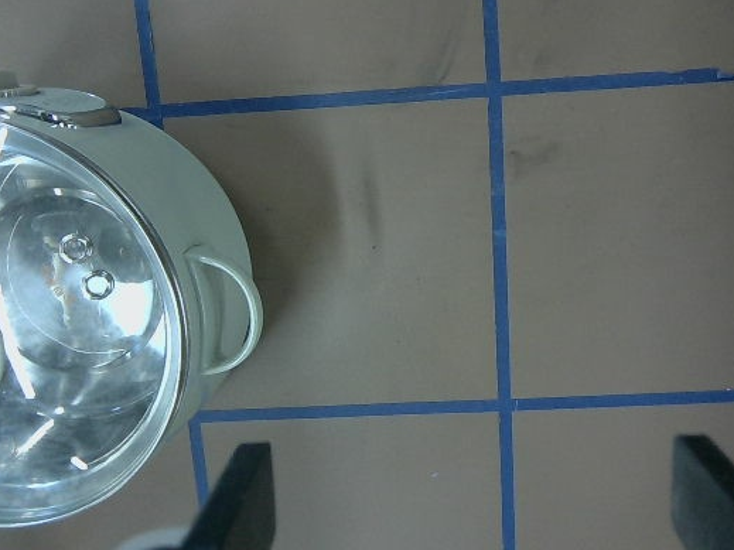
Do you know how far the fingertips are from the lid at (x=71, y=308), in mm?

~376 mm

